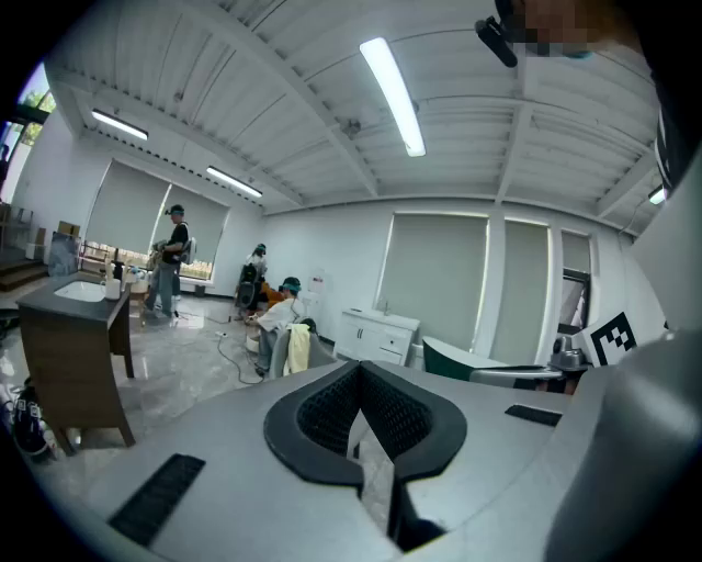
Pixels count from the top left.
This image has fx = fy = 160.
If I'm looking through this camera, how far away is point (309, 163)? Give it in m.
2.267 m
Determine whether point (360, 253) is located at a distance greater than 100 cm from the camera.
yep
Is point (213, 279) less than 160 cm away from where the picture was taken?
nope
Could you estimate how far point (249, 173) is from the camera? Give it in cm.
237.6 cm
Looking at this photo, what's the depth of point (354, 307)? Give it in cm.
274.1 cm
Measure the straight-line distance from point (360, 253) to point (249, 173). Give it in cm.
248.7 cm
